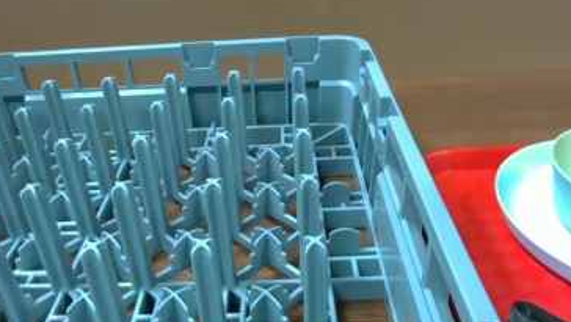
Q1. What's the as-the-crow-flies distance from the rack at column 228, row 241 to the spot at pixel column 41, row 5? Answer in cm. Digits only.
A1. 43.1

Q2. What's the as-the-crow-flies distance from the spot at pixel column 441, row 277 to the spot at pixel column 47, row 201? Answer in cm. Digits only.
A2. 21.8

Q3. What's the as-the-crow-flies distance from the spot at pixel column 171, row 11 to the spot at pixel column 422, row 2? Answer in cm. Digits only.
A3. 28.6

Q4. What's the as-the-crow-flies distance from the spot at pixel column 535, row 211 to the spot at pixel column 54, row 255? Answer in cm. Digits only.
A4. 33.0

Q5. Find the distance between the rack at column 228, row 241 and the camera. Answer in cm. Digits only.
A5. 29.9

